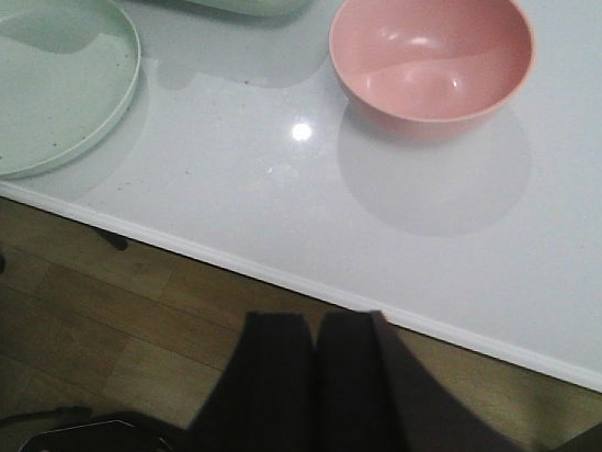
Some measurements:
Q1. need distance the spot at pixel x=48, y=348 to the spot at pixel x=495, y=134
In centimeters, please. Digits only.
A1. 105.0

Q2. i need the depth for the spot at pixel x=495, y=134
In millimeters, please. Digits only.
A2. 389

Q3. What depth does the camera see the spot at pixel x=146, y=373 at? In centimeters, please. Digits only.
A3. 109.8

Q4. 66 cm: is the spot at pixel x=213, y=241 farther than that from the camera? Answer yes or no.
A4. no

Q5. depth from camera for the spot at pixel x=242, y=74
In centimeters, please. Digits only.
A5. 42.5

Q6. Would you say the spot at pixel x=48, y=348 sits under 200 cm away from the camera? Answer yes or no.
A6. yes

